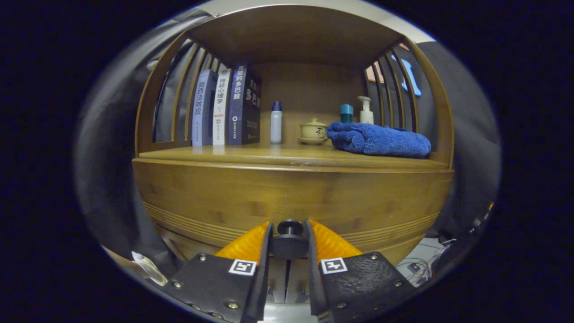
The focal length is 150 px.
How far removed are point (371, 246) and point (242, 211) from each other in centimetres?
18.3

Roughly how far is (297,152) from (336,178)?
0.257 ft

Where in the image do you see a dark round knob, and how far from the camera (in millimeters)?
[290,227], 135 millimeters

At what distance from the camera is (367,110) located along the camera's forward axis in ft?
1.24

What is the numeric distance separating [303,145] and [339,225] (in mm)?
257

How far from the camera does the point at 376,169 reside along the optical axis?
0.14m

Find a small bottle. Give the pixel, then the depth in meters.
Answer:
(276,122), 0.385 meters

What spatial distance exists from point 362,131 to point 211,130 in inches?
14.07

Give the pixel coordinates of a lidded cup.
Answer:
(313, 131)

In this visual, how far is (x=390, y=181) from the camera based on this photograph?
0.14 metres

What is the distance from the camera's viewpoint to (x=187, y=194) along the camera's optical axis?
145mm

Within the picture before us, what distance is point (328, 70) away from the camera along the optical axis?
422 mm

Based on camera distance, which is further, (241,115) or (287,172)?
(241,115)

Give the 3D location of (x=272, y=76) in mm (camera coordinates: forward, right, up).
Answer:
(440, -67, 388)

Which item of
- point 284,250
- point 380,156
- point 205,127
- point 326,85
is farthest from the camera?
point 326,85

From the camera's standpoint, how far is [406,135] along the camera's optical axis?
0.605 feet

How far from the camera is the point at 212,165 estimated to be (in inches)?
5.46

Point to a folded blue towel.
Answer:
(379, 140)

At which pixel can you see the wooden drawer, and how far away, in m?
(291, 202), 0.143 m

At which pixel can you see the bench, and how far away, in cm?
(287,157), 14.5 cm

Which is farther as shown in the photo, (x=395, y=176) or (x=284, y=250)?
(x=395, y=176)

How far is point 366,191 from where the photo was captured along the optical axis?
0.460 ft

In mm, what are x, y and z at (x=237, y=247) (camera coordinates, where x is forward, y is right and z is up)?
(88, -39, -68)
